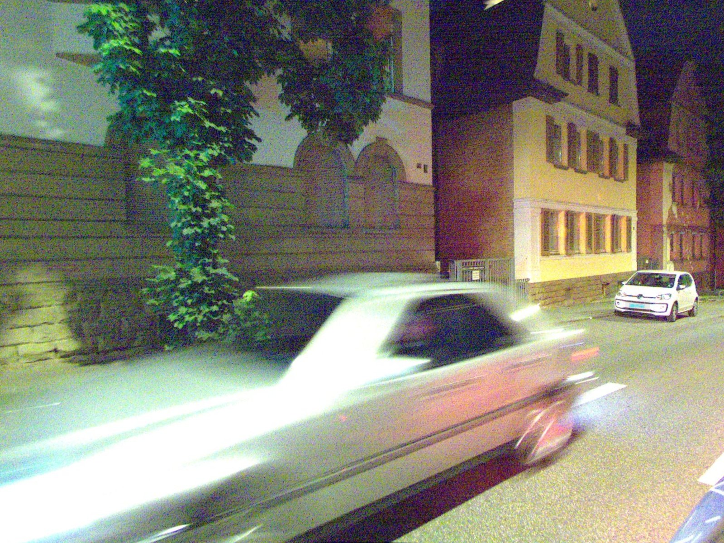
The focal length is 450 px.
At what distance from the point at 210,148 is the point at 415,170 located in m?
6.96

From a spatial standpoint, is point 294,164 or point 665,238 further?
point 665,238

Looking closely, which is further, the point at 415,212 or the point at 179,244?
the point at 415,212

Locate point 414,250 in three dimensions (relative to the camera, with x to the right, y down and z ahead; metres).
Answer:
(1.28, -0.48, 10.99)

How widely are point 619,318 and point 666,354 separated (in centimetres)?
558

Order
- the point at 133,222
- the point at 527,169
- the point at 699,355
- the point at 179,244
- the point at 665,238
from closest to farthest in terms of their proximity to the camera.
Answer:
1. the point at 179,244
2. the point at 133,222
3. the point at 699,355
4. the point at 527,169
5. the point at 665,238

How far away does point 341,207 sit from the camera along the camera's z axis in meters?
9.76

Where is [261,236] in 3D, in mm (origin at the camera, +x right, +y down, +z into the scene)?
(-1869, -627, 8355)

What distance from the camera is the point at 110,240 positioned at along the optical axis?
6.75 m

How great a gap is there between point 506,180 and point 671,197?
14015mm

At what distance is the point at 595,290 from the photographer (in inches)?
693

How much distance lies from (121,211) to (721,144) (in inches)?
1081

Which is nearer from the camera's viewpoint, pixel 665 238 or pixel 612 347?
pixel 612 347

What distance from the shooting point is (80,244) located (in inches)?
256

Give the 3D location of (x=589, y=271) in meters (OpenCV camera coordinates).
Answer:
(8.79, -0.01, 17.30)

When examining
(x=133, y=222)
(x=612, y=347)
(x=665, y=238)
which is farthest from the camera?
(x=665, y=238)

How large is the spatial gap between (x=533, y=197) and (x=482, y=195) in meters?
1.97

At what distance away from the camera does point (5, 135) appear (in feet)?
19.4

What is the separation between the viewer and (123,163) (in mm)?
6989

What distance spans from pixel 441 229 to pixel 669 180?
14.2 m

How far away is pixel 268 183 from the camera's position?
840 cm

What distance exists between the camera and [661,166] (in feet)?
75.6

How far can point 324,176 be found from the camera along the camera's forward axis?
9.43 m
